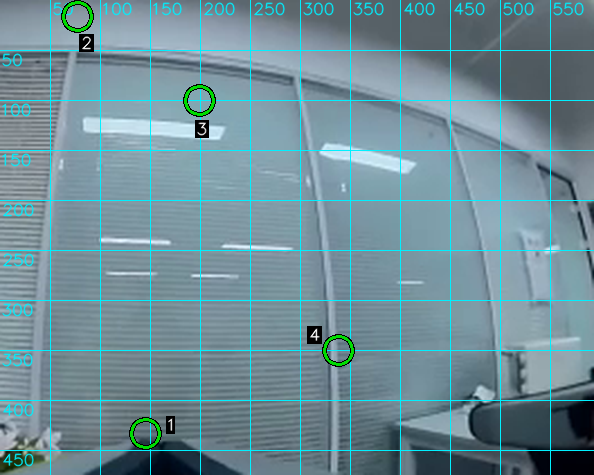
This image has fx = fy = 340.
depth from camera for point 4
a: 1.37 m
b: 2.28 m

a: 1.37 m

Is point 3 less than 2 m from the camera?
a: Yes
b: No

a: Yes

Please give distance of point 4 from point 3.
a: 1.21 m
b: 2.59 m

a: 1.21 m

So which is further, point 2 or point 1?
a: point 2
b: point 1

a: point 2

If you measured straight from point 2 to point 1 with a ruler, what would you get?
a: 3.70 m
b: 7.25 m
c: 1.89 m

c: 1.89 m

